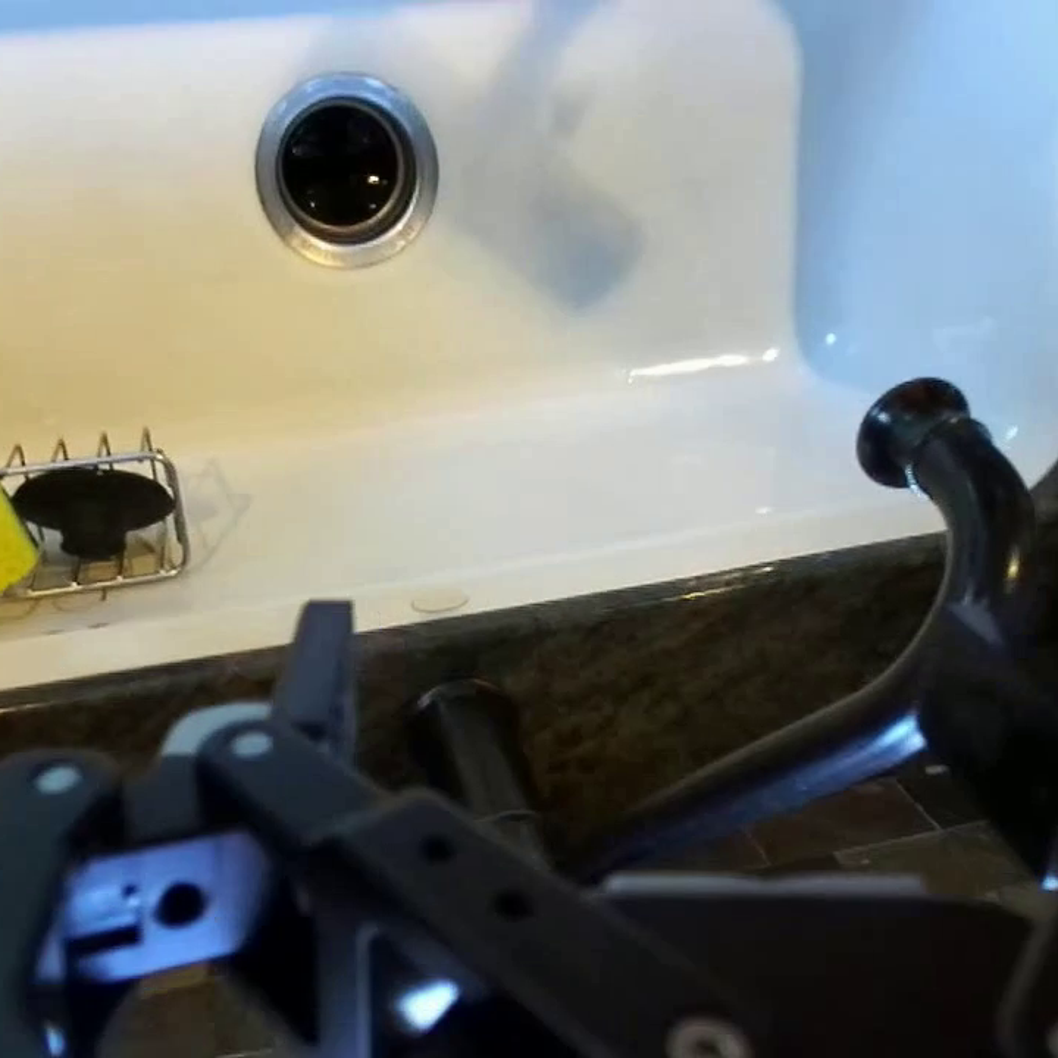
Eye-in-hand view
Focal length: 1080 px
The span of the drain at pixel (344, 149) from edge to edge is 0.110 meters.
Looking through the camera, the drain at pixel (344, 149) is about 0.654 meters away.
